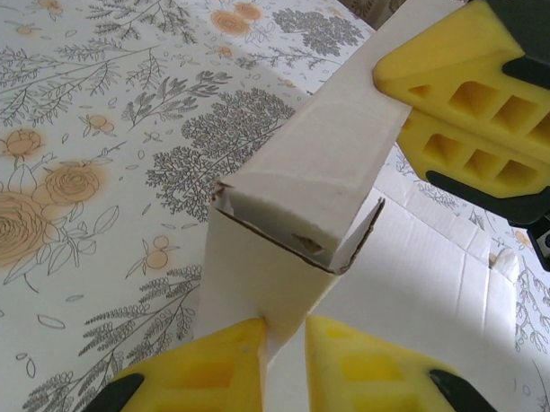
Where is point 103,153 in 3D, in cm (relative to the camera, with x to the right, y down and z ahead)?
(-10.8, -3.3, 22.0)

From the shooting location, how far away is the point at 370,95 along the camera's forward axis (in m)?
0.11

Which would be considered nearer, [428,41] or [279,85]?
[428,41]

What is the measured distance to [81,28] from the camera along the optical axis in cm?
27.7

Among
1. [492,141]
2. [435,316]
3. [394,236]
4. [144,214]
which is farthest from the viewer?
[394,236]

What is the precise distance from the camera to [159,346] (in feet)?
0.56

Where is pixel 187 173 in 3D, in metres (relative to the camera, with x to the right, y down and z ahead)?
(-0.058, -0.022, 0.234)

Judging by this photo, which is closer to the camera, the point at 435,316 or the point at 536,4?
the point at 536,4

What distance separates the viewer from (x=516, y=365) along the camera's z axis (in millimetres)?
240

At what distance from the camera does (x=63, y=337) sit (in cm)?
15.9

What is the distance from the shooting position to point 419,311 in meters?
0.24

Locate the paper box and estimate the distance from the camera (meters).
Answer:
(304,182), 0.075 meters

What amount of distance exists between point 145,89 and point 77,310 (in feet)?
0.55

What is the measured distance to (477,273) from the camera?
279mm

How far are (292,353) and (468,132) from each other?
0.471 feet

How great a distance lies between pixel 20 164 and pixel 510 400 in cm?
33.3

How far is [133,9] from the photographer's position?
31.3cm

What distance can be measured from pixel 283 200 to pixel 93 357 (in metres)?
0.14
